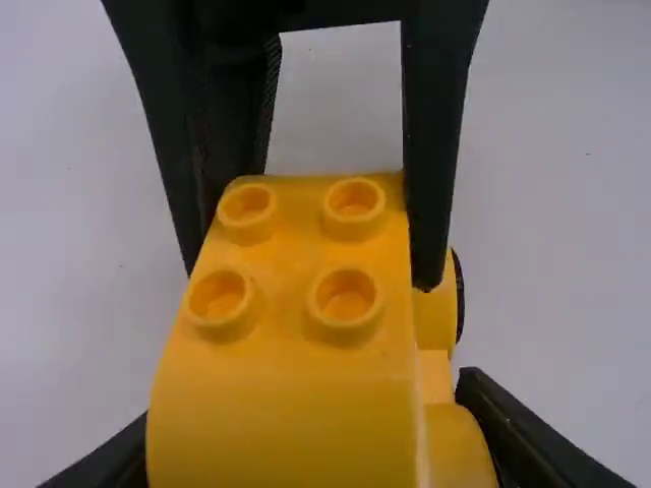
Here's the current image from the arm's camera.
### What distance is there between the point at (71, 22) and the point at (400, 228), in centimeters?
Close to 32.3cm.

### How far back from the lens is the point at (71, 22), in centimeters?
27.3cm or so.

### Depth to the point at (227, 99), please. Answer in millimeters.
The camera is 95mm from the point at (227, 99).

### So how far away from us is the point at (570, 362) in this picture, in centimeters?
Its depth is about 11.0cm.

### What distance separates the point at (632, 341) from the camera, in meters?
I'd say 0.113m.

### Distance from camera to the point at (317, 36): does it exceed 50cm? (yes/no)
no

